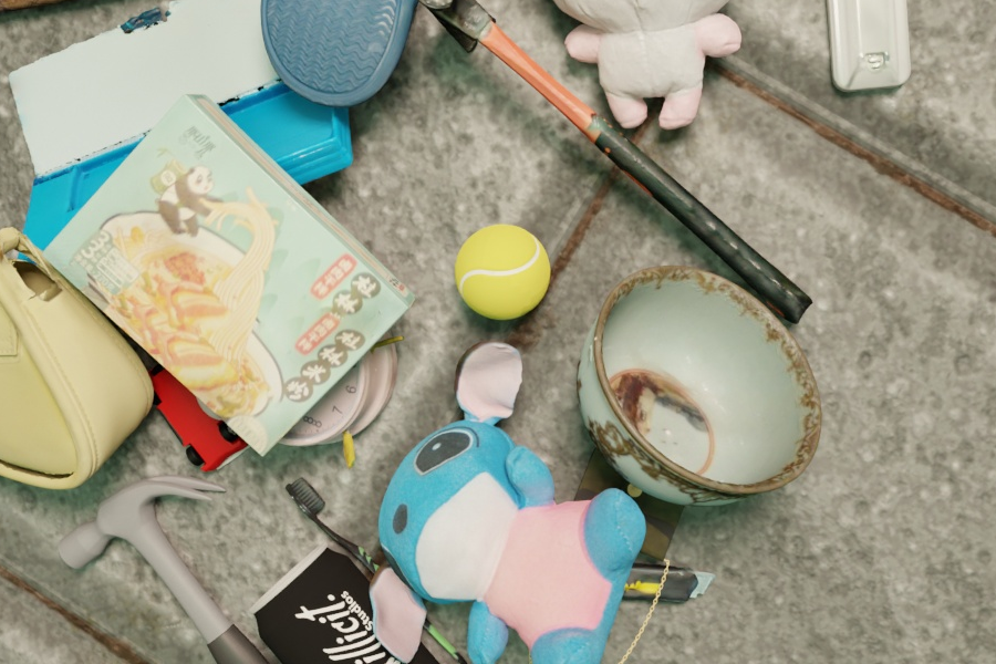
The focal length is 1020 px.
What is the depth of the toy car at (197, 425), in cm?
75.2
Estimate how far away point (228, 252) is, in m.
0.636
